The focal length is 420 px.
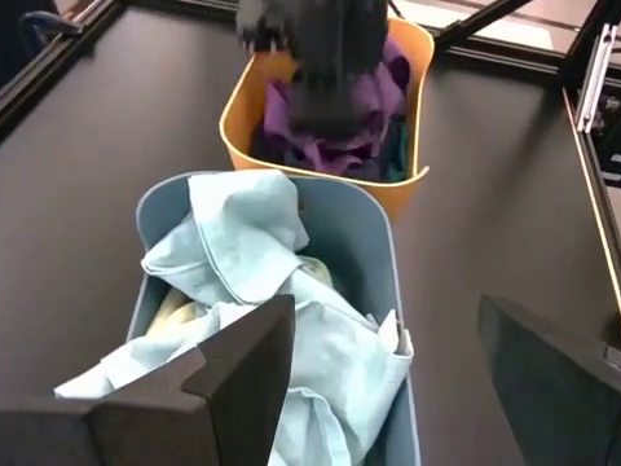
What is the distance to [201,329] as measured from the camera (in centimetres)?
26.8

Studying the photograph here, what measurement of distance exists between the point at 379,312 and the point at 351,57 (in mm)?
186

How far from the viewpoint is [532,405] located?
0.077m

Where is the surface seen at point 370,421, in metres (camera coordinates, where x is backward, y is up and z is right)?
(-0.253, -0.116, 0.037)

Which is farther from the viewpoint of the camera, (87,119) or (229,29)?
(229,29)

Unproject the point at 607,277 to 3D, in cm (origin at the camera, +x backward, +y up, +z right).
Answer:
(-44.5, -5.1, 33.9)

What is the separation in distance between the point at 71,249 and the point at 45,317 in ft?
0.239

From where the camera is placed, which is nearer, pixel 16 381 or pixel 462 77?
pixel 16 381

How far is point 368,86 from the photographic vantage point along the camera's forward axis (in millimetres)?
386

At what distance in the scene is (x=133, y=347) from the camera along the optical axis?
0.264 meters

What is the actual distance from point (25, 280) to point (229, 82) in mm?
350

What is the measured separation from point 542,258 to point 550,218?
0.218 ft

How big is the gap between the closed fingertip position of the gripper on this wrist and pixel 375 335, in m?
0.173

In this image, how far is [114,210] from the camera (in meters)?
0.465

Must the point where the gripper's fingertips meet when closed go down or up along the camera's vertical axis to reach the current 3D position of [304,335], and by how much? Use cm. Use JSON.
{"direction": "down", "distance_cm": 5.2}

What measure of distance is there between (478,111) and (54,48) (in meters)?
0.599

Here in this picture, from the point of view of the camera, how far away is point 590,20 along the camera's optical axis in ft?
1.946

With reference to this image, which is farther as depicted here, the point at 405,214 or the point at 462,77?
the point at 462,77

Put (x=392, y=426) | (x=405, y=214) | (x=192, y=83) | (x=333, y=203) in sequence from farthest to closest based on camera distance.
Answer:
(x=192, y=83)
(x=405, y=214)
(x=333, y=203)
(x=392, y=426)

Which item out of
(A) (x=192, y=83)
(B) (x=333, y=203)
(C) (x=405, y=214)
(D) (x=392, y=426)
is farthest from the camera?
(A) (x=192, y=83)

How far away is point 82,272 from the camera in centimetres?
42.1

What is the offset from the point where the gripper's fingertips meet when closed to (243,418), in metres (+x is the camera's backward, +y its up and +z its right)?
(0.036, -0.011, -0.032)

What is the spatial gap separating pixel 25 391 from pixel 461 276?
0.409 m

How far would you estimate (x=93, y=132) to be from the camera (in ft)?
1.736

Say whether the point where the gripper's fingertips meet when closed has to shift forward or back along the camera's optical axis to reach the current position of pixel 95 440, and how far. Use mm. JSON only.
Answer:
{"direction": "back", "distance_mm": 70}

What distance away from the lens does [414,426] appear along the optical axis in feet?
0.757

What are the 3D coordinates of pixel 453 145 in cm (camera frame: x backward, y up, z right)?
(-55.7, 11.9, 19.6)
